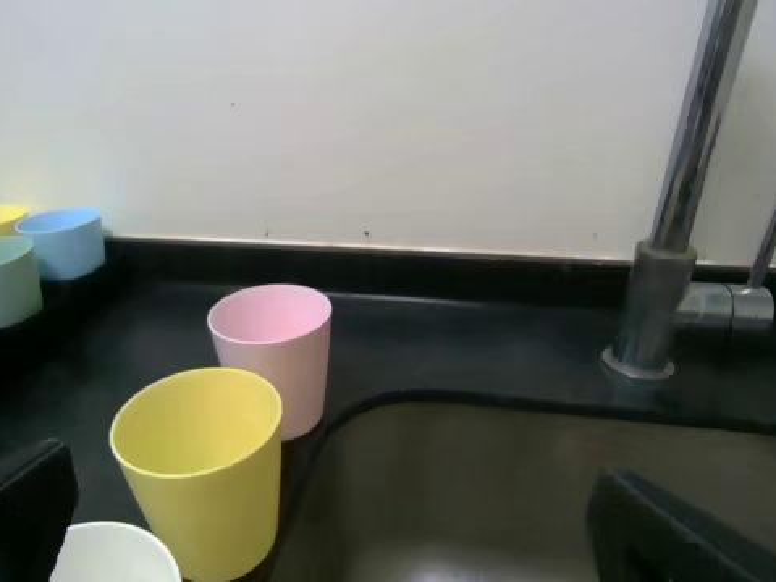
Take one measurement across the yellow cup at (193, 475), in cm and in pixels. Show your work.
Real size: about 6.6 cm
Opposite edges: (125, 475), (278, 475)
Size in the image = 278 - 125 = 153 px
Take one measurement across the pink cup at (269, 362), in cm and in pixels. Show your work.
Real size: about 6.4 cm
Opposite edges: (222, 362), (327, 362)
Size in the image = 327 - 222 = 105 px
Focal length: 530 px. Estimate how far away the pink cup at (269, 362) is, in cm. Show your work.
Depth = focal length * real size / size in the image = 530 * 6.4 / 105 = 32.3 cm
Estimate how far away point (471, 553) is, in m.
0.269
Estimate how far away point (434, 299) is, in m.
0.498
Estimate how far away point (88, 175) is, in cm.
54.5
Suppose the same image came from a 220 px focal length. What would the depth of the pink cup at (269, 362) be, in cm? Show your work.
Depth = focal length * real size / size in the image = 220 * 6.4 / 105 = 13.4 cm
